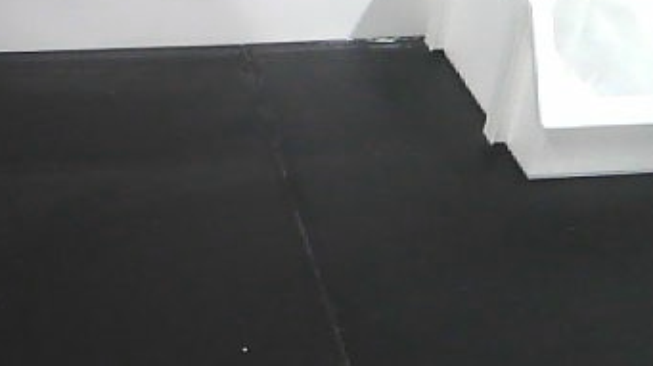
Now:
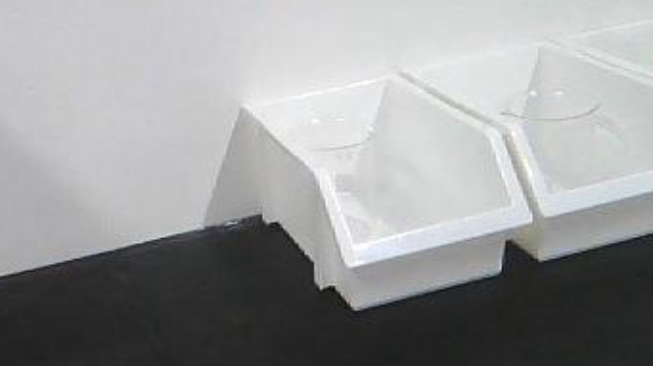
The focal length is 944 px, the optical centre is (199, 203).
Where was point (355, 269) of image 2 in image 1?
[549, 131]
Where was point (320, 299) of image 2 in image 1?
[487, 156]
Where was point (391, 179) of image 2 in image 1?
[598, 25]
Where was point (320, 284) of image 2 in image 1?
[490, 138]
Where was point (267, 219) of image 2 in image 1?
[430, 44]
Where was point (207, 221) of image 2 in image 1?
[358, 31]
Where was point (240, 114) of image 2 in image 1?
out of view
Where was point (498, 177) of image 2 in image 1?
out of view
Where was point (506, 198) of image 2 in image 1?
out of view
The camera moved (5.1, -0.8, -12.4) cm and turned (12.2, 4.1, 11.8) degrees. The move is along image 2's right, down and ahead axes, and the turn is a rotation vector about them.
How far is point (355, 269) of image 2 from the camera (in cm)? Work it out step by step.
In image 1: (549, 131)
Lens distortion: small
With the camera's turn undone = (549, 131) rotated by (-12.2, -4.1, -11.8) degrees = (473, 269)
Parallax in x = 473 − 355 = 118 px
Pixels from centre = 473 − 199 = 274 px
Depth = (focal length × move right − pixels from centre × move ahead) / parallax = (944 × 5.1 − 274 × (-12.4)) / 118 = (4814.4 − (-3397.6)) / 118 = 8212 / 118 = 69.6 cm
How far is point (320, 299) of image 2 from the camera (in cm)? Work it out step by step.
In image 1: (487, 156)
Lens distortion: small
With the camera's turn undone = (487, 156) rotated by (-12.2, -4.1, -11.8) degrees = (421, 305)
Parallax in x = 421 − 320 = 101 px
Pixels from centre = 421 − 199 = 222 px
Depth = (focal length × move right − pixels from centre × move ahead) / parallax = (944 × 5.1 − 222 × (-12.4)) / 101 = (4814.4 − (-2752.8)) / 101 = 7567.2 / 101 = 74.9 cm
